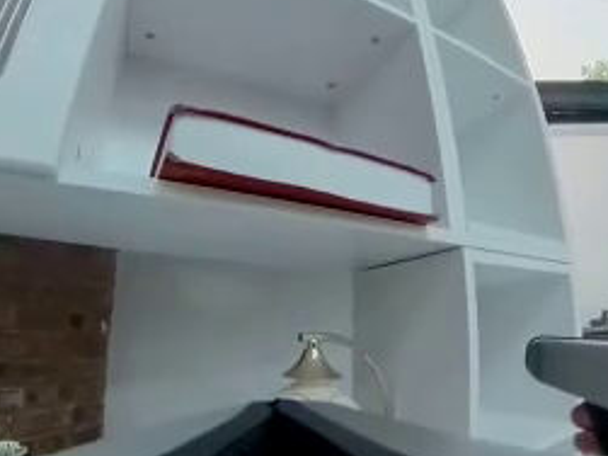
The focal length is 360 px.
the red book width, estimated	60 mm
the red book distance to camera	296 mm
